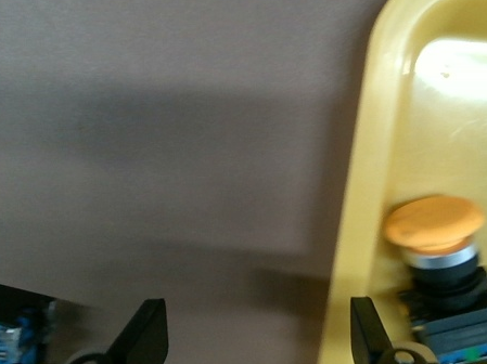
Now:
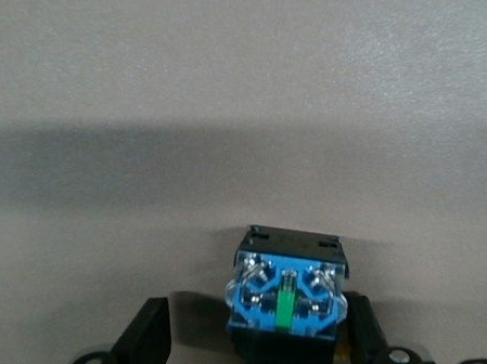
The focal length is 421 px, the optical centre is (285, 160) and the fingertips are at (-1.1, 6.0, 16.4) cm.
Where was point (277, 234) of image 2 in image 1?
[1, 296]
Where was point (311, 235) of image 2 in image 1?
[29, 297]
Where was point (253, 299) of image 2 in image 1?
out of view
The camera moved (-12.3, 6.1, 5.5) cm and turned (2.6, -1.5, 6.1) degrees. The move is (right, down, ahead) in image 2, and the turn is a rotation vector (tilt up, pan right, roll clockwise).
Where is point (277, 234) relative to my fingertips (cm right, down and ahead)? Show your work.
In image 1: (1, 296)
Lens distortion: small
With the camera's turn undone = (1, 296) rotated by (-2.6, 1.5, -6.1) degrees = (29, 344)
Shift in x = 29 − 277 = -248 px
Pixels from centre = 29 − 285 = -256 px
Depth = (focal length × move right − pixels from centre × move ahead) ÷ shift = (421 × (-12.3) − (-256) × 5.5) ÷ (-248) = (-5178.3 − (-1408)) ÷ (-248) = -3770.3 ÷ (-248) = 15.2 cm
Right of the camera = (x − centre x) × depth ÷ focal length = (277 − 285) × 15.2 ÷ 421 = -0.3 cm
Down from the camera = (y − centre y) × depth ÷ focal length = (234 − 160) × 15.2 ÷ 421 = 2.7 cm
From the fingertips = (right, down, depth) − fingertips = (-0.3, 2.7, 15.2) − (-1.1, 6.0, 16.4) = (0.8, -3.3, -1.2) cm
Would closing now pinch that exact spot? no
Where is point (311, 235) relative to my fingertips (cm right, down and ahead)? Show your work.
In image 1: (29, 297)
Lens distortion: small
With the camera's turn undone = (29, 297) rotated by (-2.6, 1.5, -6.1) degrees = (57, 342)
Shift in x = 57 − 311 = -254 px
Pixels from centre = 57 − 285 = -228 px
Depth = (focal length × move right − pixels from centre × move ahead) ÷ shift = (421 × (-12.3) − (-228) × 5.5) ÷ (-254) = (-5178.3 − (-1254)) ÷ (-254) = -3924.3 ÷ (-254) = 15.5 cm
Right of the camera = (x − centre x) × depth ÷ focal length = (311 − 285) × 15.5 ÷ 421 = 1.0 cm
Down from the camera = (y − centre y) × depth ÷ focal length = (235 − 160) × 15.5 ÷ 421 = 2.8 cm
From the fingertips = (right, down, depth) − fingertips = (1.0, 2.8, 15.5) − (-1.1, 6.0, 16.4) = (2.1, -3.2, -0.9) cm
Would closing now pinch that exact spot? no
